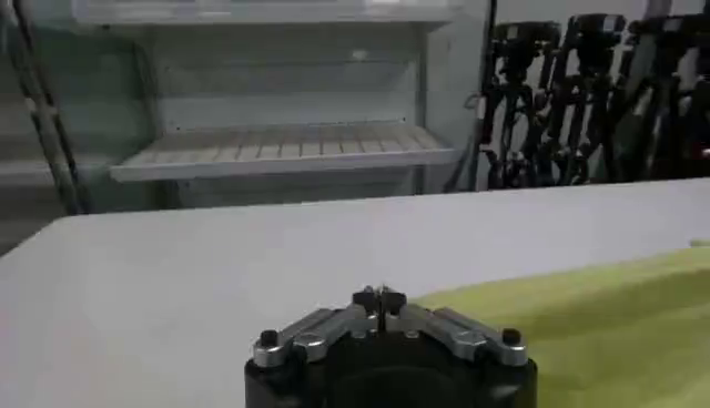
### Which is farther away in this picture, the surface at (56, 306) or the surface at (81, 211)?
surface at (81, 211)

### Let me know the depth of the surface at (300, 310). (in metres) Just the number.
0.328

### Depth order question: does the surface at (40, 298) come after the surface at (321, 51) going away from the camera? Reply YES or NO.
NO

### Looking at this photo, what's the depth of the surface at (434, 102) (metres)? Just the number.
1.159

